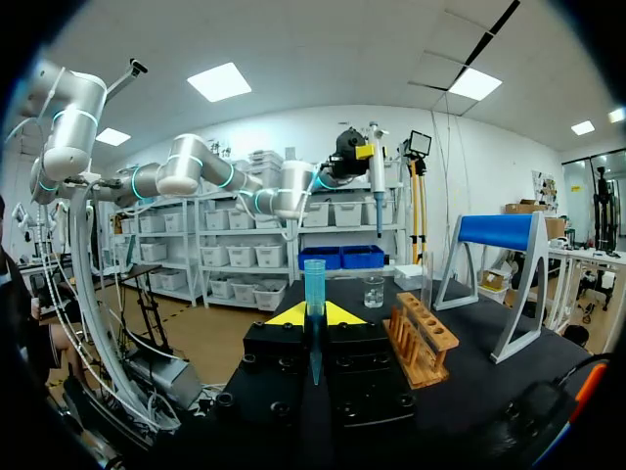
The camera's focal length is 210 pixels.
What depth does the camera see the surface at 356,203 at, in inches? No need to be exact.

Approximately 76in.

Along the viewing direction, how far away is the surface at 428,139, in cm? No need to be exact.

Its depth is about 168cm.

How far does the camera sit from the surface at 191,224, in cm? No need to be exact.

Around 240cm.

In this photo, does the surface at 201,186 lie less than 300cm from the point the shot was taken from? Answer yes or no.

yes

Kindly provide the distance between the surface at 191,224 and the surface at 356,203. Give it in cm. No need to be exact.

I'd say 212cm.

